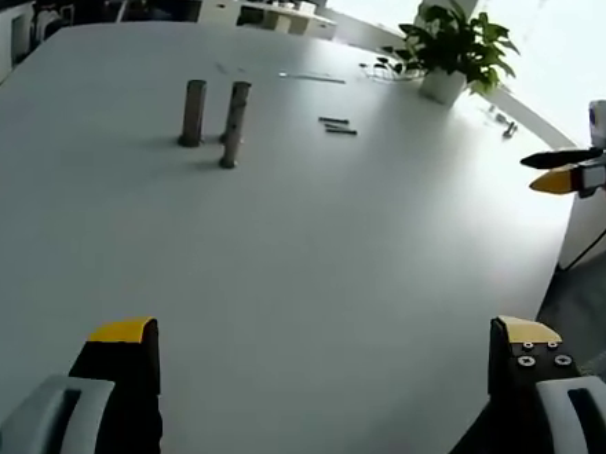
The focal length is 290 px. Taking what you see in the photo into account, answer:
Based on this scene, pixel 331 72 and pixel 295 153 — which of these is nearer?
pixel 295 153

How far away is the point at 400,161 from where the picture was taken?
1.245 ft

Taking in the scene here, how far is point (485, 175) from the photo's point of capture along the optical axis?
45.8 centimetres

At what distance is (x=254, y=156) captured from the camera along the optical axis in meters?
0.29

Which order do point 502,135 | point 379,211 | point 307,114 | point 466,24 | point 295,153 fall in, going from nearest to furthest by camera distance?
point 379,211
point 295,153
point 307,114
point 466,24
point 502,135

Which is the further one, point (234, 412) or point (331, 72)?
point (331, 72)

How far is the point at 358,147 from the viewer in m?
0.37

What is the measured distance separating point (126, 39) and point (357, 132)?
62.0 cm

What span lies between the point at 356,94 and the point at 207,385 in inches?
22.98

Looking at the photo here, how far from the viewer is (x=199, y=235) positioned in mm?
200

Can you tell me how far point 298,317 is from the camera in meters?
0.18

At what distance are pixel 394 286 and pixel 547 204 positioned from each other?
55.9 cm

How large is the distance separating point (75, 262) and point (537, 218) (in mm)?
636

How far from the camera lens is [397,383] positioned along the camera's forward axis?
0.521 ft

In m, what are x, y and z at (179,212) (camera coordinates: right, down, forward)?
(-0.094, -0.009, 0.210)

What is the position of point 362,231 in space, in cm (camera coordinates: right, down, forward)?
(5.2, 0.5, 25.3)

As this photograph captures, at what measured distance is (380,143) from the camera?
406 millimetres

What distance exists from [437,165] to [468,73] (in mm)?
513

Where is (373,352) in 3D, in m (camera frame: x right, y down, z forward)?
(0.044, 0.082, 0.172)

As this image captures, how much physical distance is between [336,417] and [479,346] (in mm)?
134

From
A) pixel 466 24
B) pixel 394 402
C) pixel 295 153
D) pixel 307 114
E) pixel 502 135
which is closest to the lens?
pixel 394 402

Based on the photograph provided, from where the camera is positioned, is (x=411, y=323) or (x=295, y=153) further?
(x=295, y=153)

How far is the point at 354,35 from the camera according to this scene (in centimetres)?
320.0
